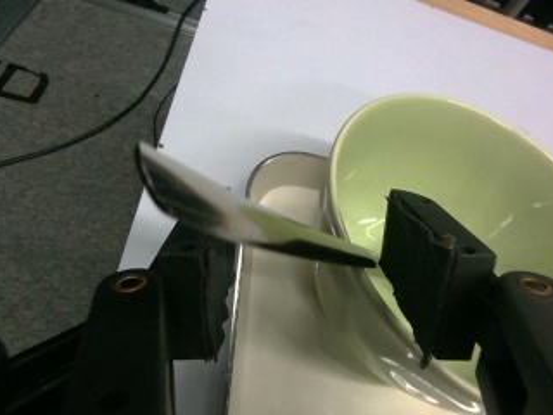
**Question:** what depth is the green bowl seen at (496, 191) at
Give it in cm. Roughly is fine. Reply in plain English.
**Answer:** The depth of the green bowl seen at (496, 191) is 17 centimetres.

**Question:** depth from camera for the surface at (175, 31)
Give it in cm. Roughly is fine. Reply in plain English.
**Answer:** In camera coordinates, the surface at (175, 31) has a depth of 112 centimetres.

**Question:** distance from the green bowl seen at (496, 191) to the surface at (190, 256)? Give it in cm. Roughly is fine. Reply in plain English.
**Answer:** The surface at (190, 256) lies at a distance from the green bowl seen at (496, 191) of about 15 centimetres.

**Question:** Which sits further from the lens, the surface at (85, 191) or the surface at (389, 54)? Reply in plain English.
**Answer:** Out of the surface at (389, 54) and the surface at (85, 191), the one further from the camera is the surface at (85, 191).

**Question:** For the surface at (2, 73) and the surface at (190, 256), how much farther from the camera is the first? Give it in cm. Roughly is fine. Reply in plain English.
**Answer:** Measured from the camera, the surface at (2, 73) sits behind the surface at (190, 256) by 81 centimetres.

